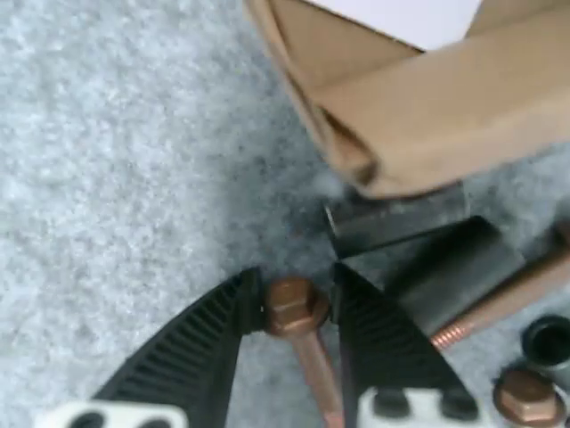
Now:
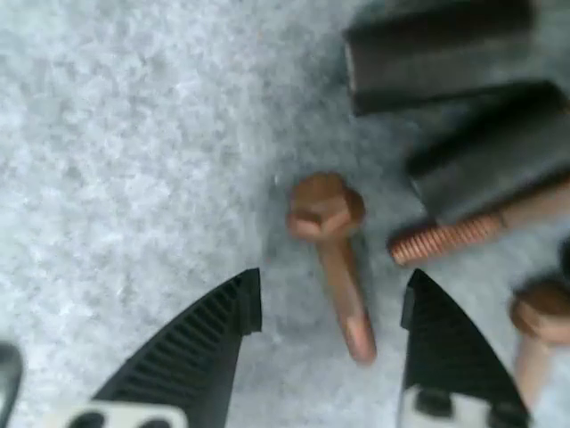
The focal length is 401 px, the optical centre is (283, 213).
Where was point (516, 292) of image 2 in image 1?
[494, 382]
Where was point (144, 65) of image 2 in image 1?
[156, 234]
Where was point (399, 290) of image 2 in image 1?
hidden
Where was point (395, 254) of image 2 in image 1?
hidden
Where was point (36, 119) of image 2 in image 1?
[52, 290]
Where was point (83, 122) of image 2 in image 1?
[96, 287]
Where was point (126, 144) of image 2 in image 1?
[137, 300]
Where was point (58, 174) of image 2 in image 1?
[68, 336]
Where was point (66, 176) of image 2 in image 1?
[76, 337]
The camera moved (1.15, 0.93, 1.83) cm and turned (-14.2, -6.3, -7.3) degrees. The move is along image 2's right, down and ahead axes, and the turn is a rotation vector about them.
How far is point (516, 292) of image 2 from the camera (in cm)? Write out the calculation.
Match in image 1: (494, 382)
Lens distortion: small
With the camera's turn undone = (494, 382) rotated by (14.2, 6.3, 7.3) degrees = (517, 308)
Shift in y = 308 - 292 = 16 px
Pixels from centre = 308 - 213 = 95 px
Depth = (focal length × move down - pixels from centre × move ahead) / shift = (401 × 0.93 - 95 × 1.83) / 16 = (372.93 - 173.85) / 16 = 199.08 / 16 = 12.4 cm
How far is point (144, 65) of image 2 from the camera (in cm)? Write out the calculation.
Match in image 1: (156, 234)
Lens distortion: small
With the camera's turn undone = (156, 234) rotated by (14.2, 6.3, 7.3) degrees = (206, 121)
Shift in x = 206 - 144 = 62 px
Pixels from centre = 206 - 283 = -77 px
Depth = (focal length × move right - pixels from centre × move ahead) / shift = (401 × 1.15 - (-77) × 1.83) / 62 = (461.15 - (-140.91)) / 62 = 602.06 / 62 = 9.7 cm
